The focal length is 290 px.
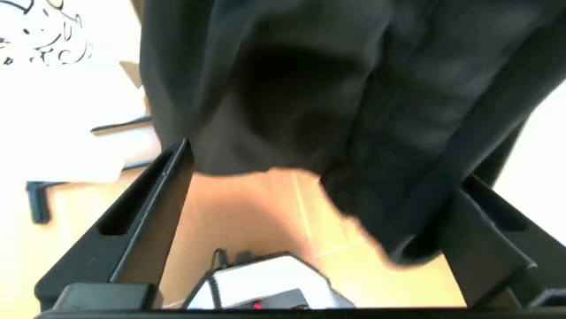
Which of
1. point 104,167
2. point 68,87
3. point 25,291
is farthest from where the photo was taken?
point 25,291

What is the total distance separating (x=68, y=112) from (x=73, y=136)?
0.222 ft

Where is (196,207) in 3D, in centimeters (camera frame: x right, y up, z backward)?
(-31.6, -17.9, -109.3)

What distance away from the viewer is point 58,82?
1.613 feet

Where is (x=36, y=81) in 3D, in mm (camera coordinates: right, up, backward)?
(-391, 127, -461)

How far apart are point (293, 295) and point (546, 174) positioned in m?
1.020

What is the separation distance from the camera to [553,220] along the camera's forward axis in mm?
1066

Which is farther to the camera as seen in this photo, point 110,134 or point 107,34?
point 110,134

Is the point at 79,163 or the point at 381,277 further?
the point at 381,277

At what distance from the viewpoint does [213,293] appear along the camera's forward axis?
2.695 ft

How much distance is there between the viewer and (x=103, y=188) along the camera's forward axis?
103.0 centimetres

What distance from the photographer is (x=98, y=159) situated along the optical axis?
632mm

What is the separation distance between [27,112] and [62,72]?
9.6 cm

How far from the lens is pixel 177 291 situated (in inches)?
40.49

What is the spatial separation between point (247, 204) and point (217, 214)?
118 mm

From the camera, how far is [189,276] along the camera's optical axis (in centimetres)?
104.7

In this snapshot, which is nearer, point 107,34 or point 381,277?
point 107,34

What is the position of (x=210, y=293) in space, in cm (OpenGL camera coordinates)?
(-20.0, -37.9, -82.1)

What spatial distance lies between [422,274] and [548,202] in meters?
0.542

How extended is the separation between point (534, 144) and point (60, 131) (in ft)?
4.736

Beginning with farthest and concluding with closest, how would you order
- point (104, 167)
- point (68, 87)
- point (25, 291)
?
point (25, 291), point (104, 167), point (68, 87)

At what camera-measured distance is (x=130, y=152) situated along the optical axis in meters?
1.064

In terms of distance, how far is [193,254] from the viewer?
1.062 m
